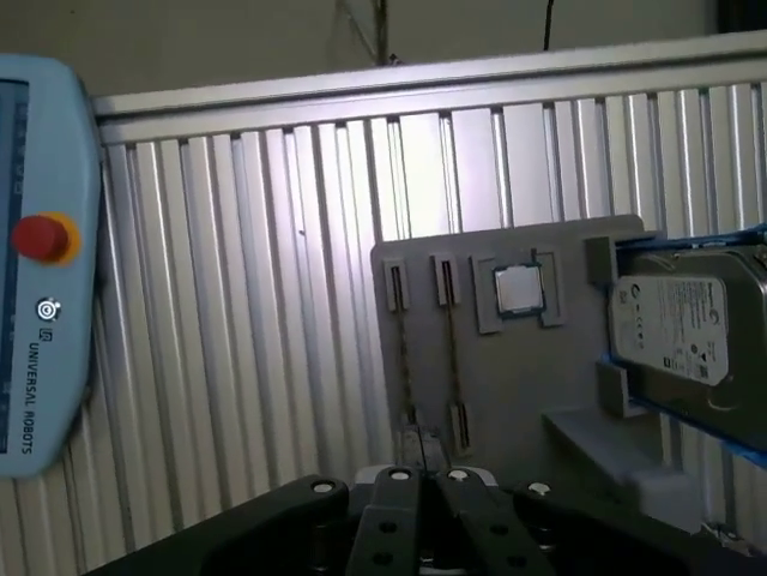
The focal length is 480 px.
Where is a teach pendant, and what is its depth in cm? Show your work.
Pixel: (35, 300)
Edges: (50, 59), (50, 463)
Size in pixels = 463 - 59 = 404 px
Physical size ≈ 28.2 cm
Depth = focal length · physical size / size in pixels = 480 · 28.2 / 404 = 33.5 cm
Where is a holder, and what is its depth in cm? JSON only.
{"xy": [503, 384], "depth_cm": 35.7}
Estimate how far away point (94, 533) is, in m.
0.369
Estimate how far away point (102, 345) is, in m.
0.361
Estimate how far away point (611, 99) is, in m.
0.354
